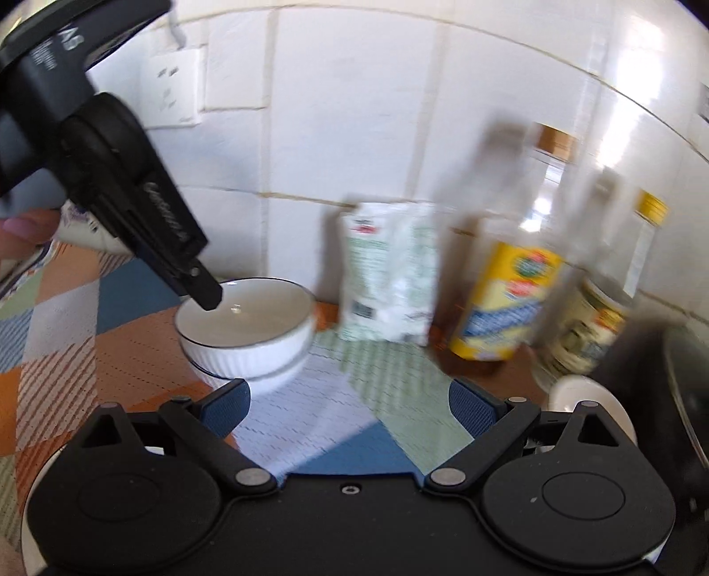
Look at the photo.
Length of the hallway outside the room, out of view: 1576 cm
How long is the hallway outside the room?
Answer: The hallway is 1576 cm long.
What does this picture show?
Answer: A black gripper is held over a counter with a patchwork-patterned cover, where white bowls, a packet and bottles stand against a tiled wall.
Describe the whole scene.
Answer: Stacked white bowls with dark rims sit on a colourful patchwork-patterned surface, next to a white and green packet and two bottles with labels. Behind them is a white tiled wall with a white electrical fitting at the upper left. Black gripper parts fill the bottom of the view, another black device reaches in from the left, and part of a hand shows at the left edge.
What's the z-distance of the point at 173,87 from the camera in centimetres?
Answer: About 27.1 centimetres
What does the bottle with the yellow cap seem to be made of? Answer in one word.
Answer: Glass
